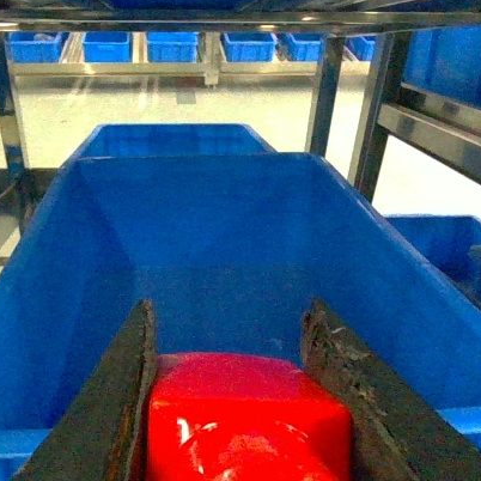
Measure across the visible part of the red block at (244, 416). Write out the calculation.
Actual size: about 3.1 cm
Opposite edges: (148, 416), (349, 416)
Size in pixels = 349 - 148 = 201 px
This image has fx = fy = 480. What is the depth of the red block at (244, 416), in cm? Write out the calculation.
Depth = focal length * actual size / size in pixels = 480 * 3.1 / 201 = 7.4 cm
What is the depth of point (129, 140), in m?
1.061
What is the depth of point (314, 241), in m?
0.617
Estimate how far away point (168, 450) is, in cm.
7.1
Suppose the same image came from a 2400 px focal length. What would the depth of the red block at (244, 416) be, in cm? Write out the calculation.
Depth = focal length * actual size / size in pixels = 2400 * 3.1 / 201 = 37.0 cm
